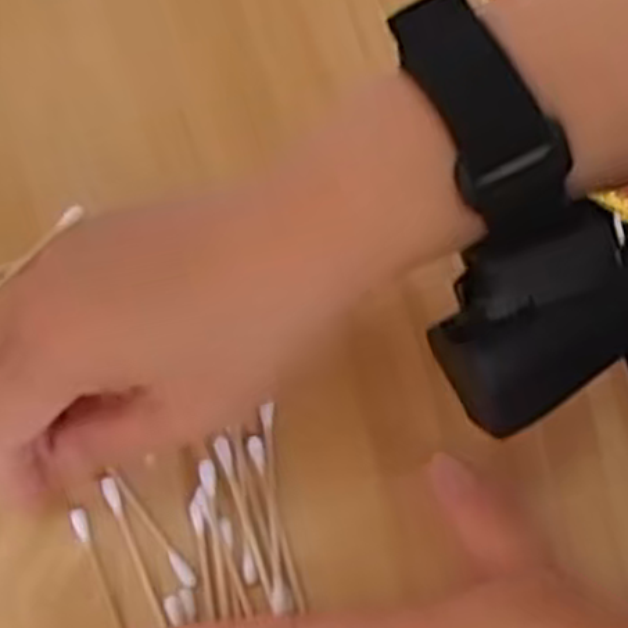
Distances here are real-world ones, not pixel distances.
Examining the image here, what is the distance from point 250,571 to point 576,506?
0.11 m

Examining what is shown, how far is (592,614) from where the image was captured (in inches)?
11.07

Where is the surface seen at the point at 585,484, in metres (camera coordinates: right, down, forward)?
(0.087, 0.054, 0.350)

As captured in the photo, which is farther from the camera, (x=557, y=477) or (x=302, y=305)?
(x=557, y=477)

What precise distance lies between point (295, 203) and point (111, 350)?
60mm

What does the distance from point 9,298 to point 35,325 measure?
21mm

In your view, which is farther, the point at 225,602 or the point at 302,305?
the point at 225,602

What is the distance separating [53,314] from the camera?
0.950 ft

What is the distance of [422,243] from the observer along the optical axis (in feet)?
0.90

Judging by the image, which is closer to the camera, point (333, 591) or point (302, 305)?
point (302, 305)

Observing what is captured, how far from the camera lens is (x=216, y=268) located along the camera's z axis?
0.28 metres

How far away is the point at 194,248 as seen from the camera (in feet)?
0.93

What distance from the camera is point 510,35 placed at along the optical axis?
27.5 cm

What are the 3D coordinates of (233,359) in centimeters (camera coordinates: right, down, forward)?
(-2.0, 1.2, 28.1)

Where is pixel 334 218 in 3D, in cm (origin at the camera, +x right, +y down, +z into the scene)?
(0.5, -2.3, 27.4)

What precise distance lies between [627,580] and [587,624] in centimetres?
6.1

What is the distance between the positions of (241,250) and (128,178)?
14.4cm

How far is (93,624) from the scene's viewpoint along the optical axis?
12.88 inches

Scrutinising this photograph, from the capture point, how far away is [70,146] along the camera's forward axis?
418 millimetres

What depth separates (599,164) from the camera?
0.28 m

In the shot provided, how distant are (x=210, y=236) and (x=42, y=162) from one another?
15.1 centimetres
